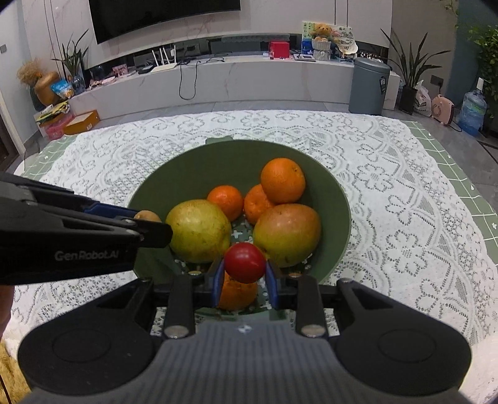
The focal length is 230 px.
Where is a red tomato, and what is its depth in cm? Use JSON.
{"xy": [244, 260], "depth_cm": 13.6}
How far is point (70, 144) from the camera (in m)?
0.52
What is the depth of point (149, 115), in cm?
159.3
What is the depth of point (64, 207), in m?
0.13
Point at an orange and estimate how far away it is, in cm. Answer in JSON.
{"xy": [282, 178], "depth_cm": 22.2}
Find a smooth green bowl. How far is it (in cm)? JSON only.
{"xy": [236, 163], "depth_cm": 27.0}
